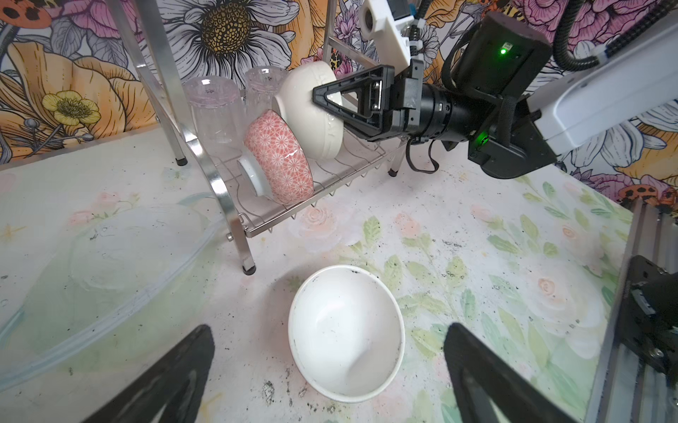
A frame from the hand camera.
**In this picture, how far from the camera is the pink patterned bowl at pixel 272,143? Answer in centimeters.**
25.2

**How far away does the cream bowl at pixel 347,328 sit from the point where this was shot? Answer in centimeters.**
28.8

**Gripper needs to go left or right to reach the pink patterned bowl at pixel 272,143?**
left

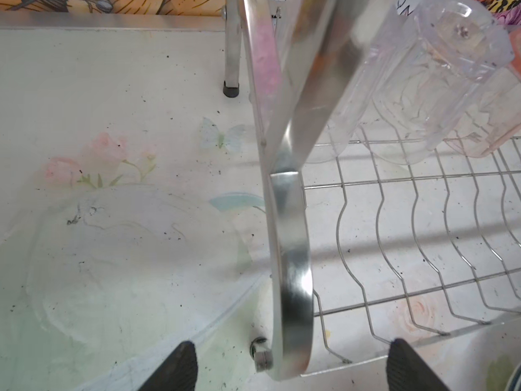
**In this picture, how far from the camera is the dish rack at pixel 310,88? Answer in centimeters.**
6.5

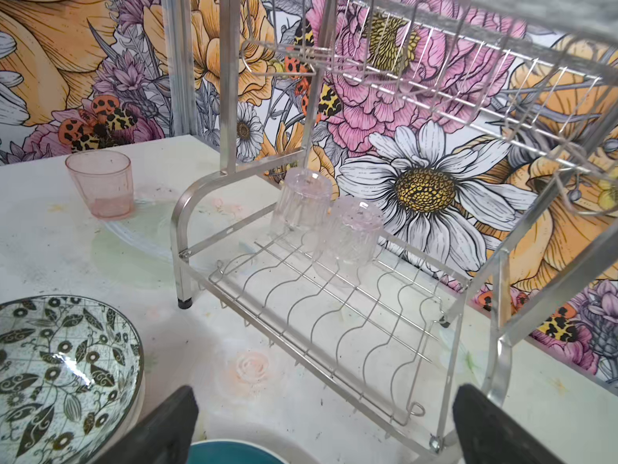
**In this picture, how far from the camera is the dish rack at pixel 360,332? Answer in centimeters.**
37.5

